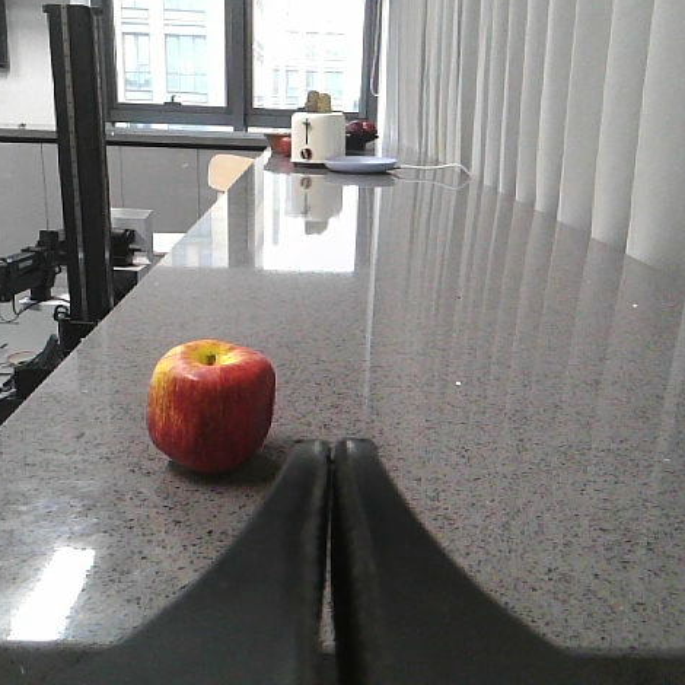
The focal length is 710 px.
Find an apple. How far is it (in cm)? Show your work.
Position in the image: (210, 394)
Edge pixels: (200, 470), (219, 341)
Size in pixels = √((219 − 200)² + (470 − 341)²) = 130 px
Real size ≈ 7.5 cm
Depth = focal length × real size / size in pixels = 710 × 7.5 / 130 = 41.0 cm
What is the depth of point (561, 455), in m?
0.434
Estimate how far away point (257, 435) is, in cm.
40.2
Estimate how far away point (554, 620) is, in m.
0.297
